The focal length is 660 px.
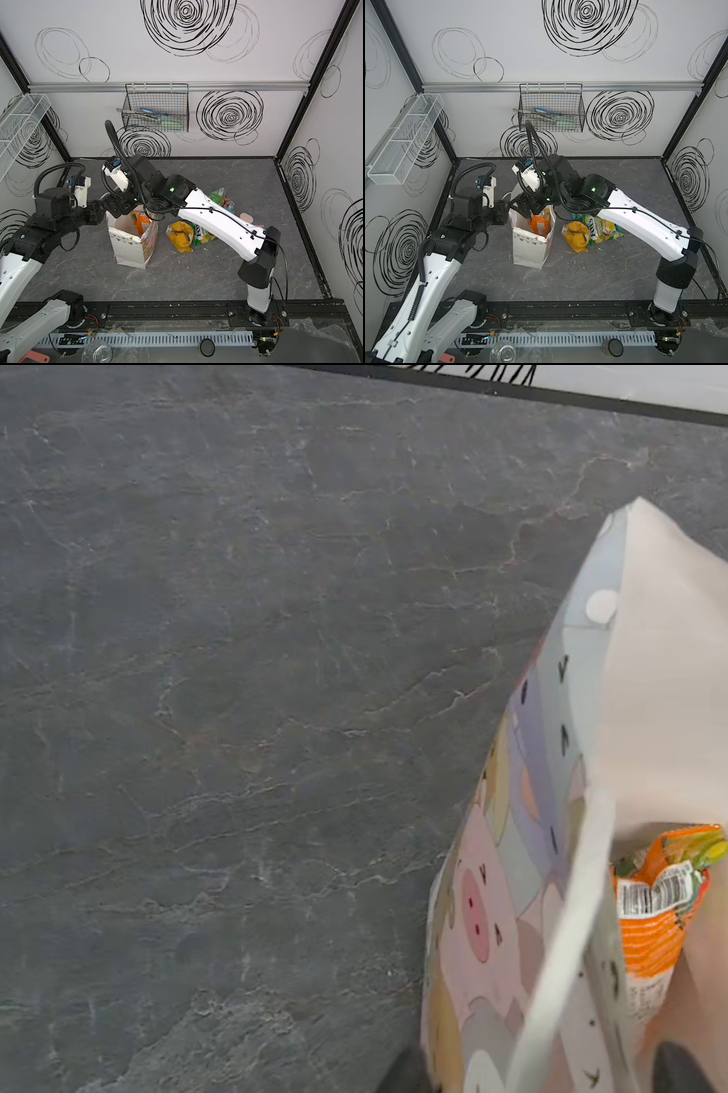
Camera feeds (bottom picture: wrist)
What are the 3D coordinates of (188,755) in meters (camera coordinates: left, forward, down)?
(0.086, 0.391, 0.012)

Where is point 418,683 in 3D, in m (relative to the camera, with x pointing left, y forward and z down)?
(-0.037, 0.418, -0.026)

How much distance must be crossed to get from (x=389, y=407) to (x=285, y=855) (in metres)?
0.330

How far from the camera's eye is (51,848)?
36.9 centimetres

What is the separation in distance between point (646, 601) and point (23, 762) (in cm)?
32.8

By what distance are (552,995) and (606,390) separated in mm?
628

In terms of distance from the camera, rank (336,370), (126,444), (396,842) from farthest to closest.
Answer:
(336,370), (126,444), (396,842)

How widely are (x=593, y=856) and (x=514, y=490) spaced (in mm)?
448

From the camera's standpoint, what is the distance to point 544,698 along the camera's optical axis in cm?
14.0

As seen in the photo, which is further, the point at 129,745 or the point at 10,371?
the point at 10,371

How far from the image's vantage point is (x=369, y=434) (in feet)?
1.637

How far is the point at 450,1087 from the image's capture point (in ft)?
0.660

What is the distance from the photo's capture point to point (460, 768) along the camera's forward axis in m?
0.397

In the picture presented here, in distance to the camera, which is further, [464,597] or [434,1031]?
[464,597]

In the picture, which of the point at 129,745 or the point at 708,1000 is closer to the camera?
the point at 708,1000

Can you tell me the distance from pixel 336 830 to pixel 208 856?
0.205 ft

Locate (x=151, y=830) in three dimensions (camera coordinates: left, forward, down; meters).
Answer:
(0.098, 0.374, 0.046)

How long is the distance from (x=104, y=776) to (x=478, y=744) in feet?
0.640

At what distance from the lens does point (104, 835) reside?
0.372m

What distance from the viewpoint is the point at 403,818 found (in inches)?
15.04

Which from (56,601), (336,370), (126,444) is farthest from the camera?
(336,370)

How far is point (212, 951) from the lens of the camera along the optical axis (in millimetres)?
352

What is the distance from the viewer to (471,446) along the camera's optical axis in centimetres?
50.5
